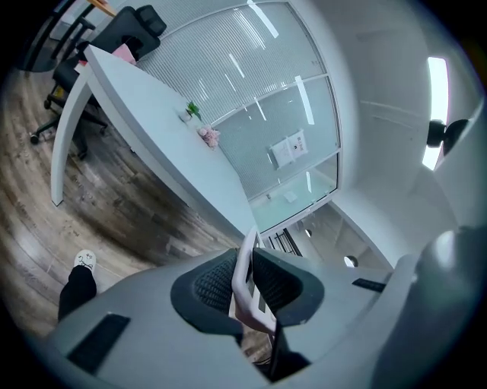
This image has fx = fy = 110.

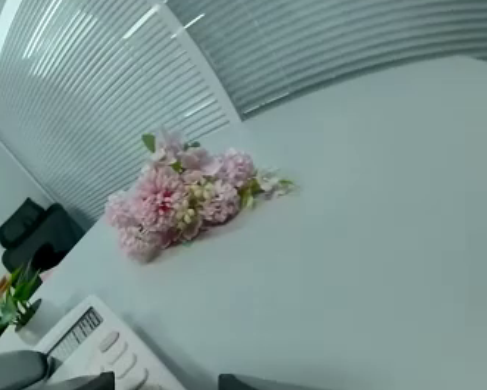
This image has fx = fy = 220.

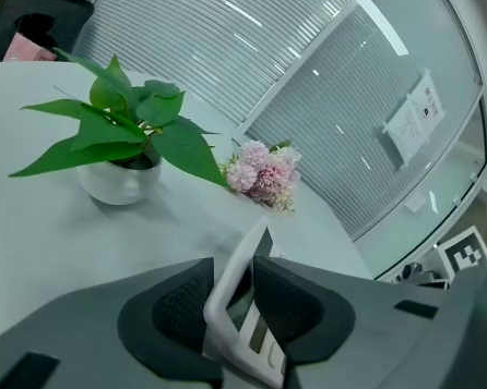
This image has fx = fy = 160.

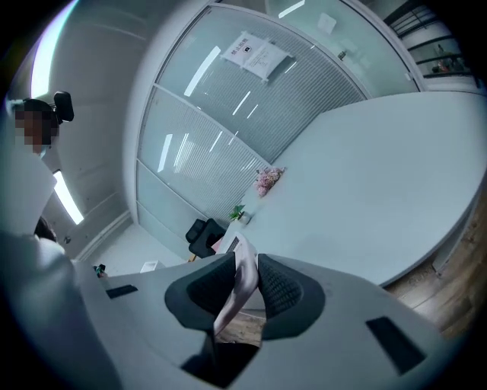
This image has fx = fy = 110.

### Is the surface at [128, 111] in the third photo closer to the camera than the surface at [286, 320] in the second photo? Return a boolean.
true

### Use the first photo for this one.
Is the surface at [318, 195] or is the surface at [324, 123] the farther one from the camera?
surface at [318, 195]

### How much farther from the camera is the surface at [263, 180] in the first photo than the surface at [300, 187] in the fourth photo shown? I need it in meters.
1.25

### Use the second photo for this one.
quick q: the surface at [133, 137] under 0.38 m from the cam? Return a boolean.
false

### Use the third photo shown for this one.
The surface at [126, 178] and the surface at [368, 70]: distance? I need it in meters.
1.02

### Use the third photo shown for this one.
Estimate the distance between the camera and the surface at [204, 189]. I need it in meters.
0.21

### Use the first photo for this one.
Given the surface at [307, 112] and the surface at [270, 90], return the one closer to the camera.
surface at [270, 90]

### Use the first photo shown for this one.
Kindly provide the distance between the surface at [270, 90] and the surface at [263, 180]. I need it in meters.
1.11

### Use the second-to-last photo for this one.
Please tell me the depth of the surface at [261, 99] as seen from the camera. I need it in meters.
0.65

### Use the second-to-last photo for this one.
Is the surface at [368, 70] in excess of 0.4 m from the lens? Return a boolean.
true

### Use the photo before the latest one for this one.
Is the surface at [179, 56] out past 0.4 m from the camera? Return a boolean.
true

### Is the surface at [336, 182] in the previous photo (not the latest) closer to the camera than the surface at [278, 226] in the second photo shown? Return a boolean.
false

